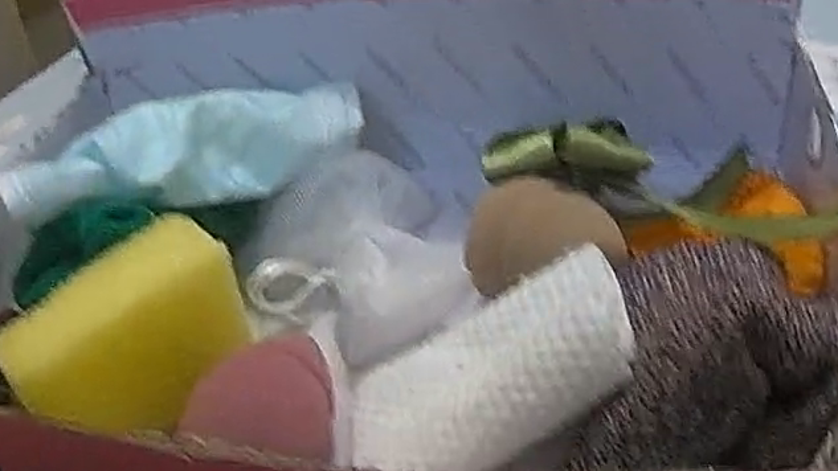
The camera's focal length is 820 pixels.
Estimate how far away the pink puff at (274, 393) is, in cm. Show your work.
True size ~ 3.4 cm
Edge pixels: (205, 378), (335, 406)
Size in the image = sqrt((335 - 205)**2 + (406 - 378)**2) = 133 px
Distance = focal length * true size / size in the image = 820 * 3.4 / 133 = 21.0 cm
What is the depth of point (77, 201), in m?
0.227
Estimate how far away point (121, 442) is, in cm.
17.8
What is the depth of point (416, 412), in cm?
19.8
